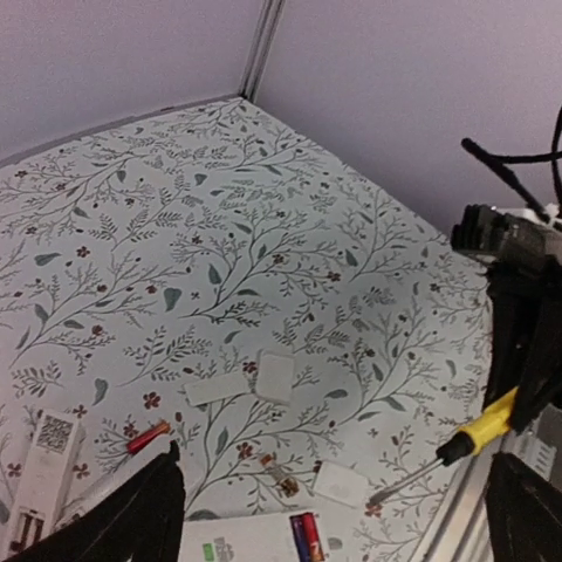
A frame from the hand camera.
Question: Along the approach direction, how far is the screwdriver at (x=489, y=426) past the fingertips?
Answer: 87 mm

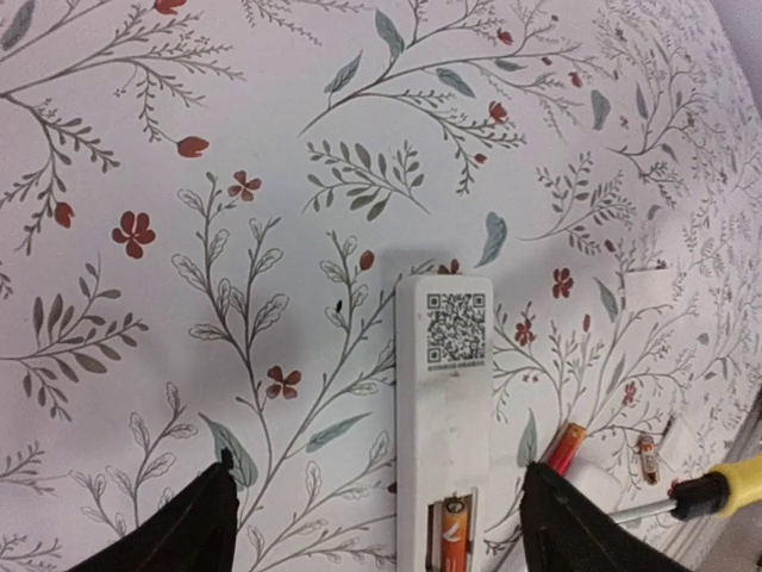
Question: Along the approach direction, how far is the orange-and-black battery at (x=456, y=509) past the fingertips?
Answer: 31 mm

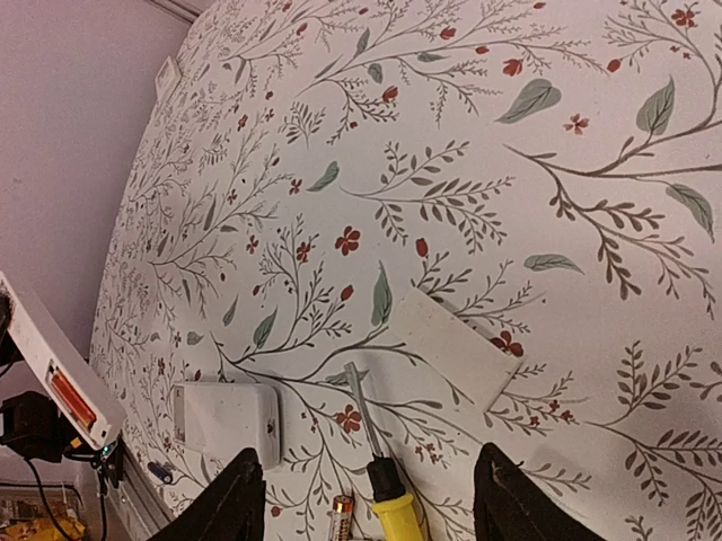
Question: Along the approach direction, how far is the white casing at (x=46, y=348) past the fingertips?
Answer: 85 mm

